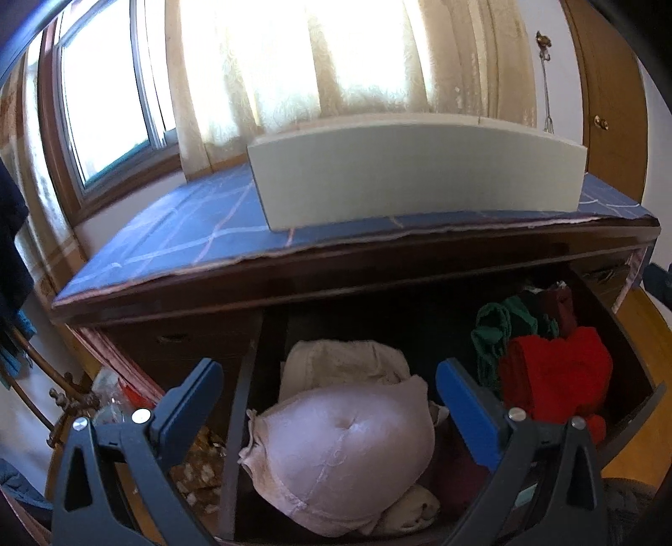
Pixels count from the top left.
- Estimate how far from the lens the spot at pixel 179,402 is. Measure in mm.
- 70 millimetres
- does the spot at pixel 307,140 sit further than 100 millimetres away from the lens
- yes
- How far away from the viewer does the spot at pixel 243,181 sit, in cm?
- 44.7 centimetres
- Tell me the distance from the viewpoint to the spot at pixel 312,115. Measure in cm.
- 57.8 centimetres
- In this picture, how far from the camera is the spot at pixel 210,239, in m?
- 0.246 metres
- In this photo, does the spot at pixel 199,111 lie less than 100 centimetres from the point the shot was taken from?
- yes
